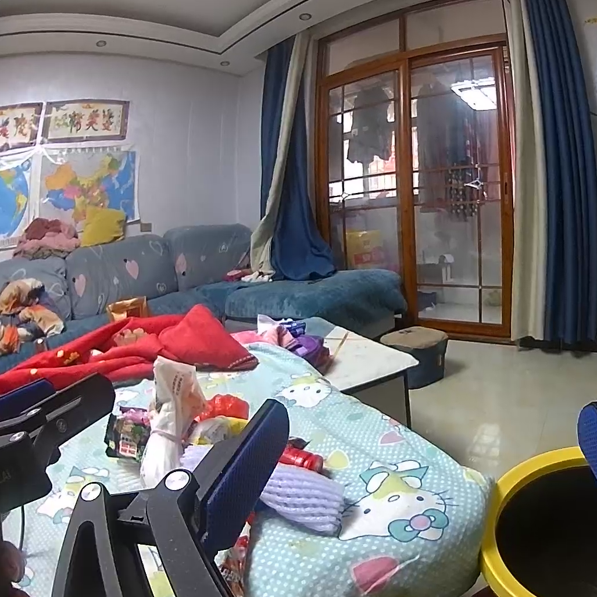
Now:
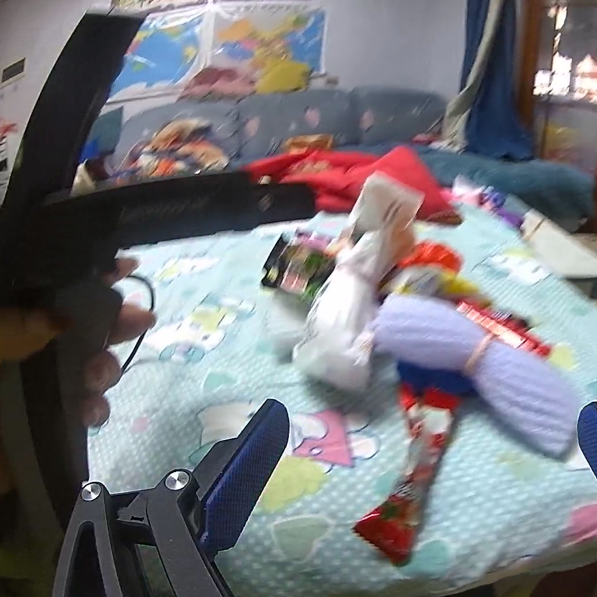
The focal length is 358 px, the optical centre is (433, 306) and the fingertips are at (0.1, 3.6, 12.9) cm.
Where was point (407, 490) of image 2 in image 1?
[230, 576]
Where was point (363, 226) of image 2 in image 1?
[161, 399]
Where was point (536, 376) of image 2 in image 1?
[298, 482]
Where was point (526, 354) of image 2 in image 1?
[295, 466]
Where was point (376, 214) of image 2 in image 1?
[166, 388]
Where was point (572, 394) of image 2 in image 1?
[328, 489]
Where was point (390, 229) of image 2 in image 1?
[179, 397]
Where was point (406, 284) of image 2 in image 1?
[201, 435]
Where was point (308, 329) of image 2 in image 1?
[142, 482]
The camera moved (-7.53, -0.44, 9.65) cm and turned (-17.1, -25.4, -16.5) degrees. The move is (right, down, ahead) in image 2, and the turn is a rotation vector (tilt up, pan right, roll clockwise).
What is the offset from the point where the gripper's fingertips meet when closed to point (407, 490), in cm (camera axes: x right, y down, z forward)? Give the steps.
Same point in image 1: (230, 576)
Lens distortion: too large to triangulate
Estimated depth ≈ 16.8 cm
Right of the camera ≈ -1.4 cm
Down from the camera ≈ 9.5 cm
From the fingertips = (right, down, depth) - fingertips = (-1.4, 9.5, 16.8) - (0.1, 3.6, 12.9) = (-1.5, 5.9, 3.9) cm
Would the fingertips close on that exact spot? no
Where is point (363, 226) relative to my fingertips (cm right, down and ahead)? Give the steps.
Same point in image 1: (161, 399)
Lens distortion: too large to triangulate
Estimated depth ≈ 26.6 cm
Right of the camera ≈ -5.4 cm
Down from the camera ≈ -6.1 cm
From the fingertips = (right, down, depth) - fingertips = (-5.4, -6.1, 26.6) - (0.1, 3.6, 12.9) = (-5.5, -9.7, 13.7) cm
Would the fingertips close on that exact spot? no
